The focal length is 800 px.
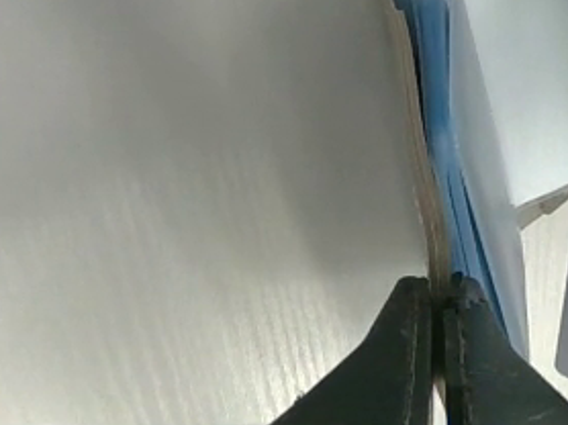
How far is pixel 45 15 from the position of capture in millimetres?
155

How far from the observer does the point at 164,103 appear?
0.171m

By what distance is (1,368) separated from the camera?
178mm

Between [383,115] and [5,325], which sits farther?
[383,115]

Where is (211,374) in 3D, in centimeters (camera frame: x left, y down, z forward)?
(1.7, 4.0, 20.5)

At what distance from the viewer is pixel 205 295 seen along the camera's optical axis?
0.640 feet

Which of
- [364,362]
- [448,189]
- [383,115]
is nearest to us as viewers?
[364,362]

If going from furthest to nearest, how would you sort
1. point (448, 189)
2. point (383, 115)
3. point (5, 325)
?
point (383, 115), point (5, 325), point (448, 189)

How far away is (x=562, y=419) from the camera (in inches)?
3.11

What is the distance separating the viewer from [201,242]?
7.43 inches

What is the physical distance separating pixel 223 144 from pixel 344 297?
0.059 m

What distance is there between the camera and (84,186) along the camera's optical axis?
0.561 ft

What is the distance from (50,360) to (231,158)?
0.058 metres

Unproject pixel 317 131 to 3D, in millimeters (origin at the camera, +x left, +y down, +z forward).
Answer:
(-8, -19, 191)

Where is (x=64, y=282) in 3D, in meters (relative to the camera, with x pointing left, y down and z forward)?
(0.044, 0.015, 0.177)

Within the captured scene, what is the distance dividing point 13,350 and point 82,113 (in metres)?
0.052

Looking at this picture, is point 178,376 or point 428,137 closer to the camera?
point 428,137

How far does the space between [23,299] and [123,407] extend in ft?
0.127

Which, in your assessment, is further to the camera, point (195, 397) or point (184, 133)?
point (195, 397)

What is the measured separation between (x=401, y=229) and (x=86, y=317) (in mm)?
83

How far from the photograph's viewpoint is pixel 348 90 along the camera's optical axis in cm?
19.1

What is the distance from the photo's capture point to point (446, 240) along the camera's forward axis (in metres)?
0.137
